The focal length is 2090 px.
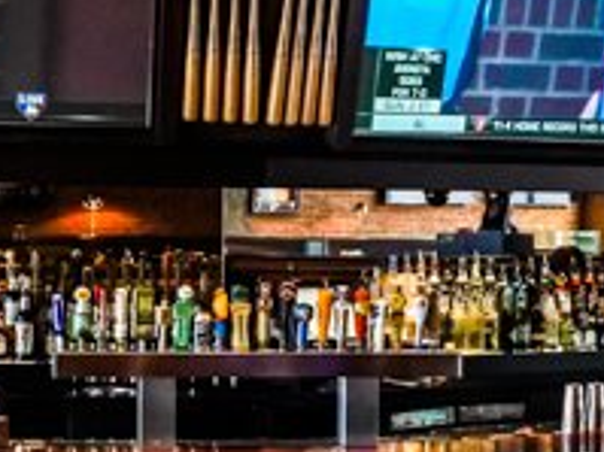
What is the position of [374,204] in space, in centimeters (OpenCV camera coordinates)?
(49, -14, 1422)

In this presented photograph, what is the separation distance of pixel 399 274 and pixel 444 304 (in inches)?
11.0

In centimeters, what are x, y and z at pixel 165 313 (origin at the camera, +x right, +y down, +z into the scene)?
(-54, 35, 827)

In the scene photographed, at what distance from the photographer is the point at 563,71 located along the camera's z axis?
832 centimetres

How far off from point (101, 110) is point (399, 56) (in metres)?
1.20

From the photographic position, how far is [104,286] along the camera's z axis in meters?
8.29

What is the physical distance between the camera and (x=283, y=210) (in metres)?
13.9

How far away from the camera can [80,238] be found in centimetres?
1316

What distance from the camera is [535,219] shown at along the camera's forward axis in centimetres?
1450

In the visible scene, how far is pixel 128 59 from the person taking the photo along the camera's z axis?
7.45 m

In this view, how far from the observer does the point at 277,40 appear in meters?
7.70

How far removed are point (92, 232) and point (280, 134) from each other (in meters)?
5.63

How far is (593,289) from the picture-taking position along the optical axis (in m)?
9.13

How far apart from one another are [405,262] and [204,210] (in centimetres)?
456

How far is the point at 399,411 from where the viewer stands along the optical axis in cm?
821

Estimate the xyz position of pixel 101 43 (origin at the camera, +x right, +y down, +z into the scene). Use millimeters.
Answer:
(-713, -648, 7409)
